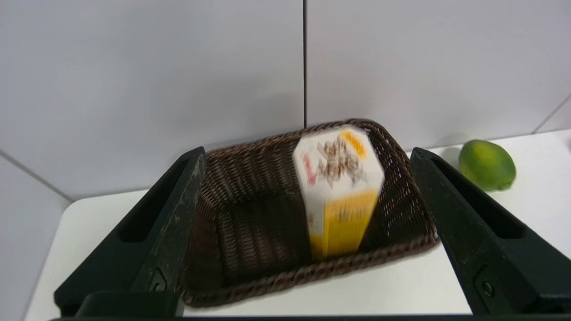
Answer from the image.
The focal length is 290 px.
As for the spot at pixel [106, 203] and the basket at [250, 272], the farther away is the spot at pixel [106, 203].
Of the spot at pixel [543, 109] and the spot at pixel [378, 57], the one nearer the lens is the spot at pixel [378, 57].
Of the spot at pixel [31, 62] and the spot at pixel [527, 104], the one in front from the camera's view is the spot at pixel [31, 62].
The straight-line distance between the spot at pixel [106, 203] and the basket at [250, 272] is 27.8 cm.
